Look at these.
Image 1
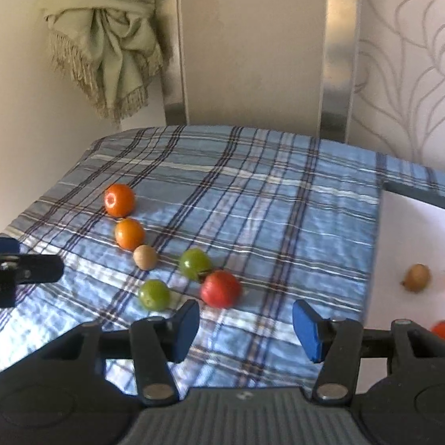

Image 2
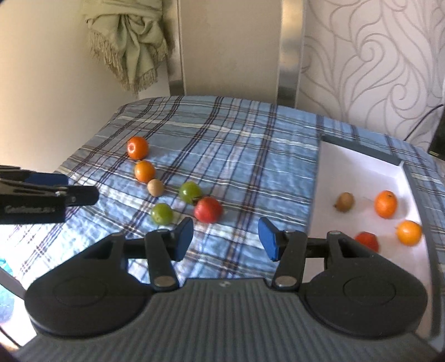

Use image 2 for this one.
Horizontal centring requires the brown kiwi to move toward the left.
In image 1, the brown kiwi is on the right.
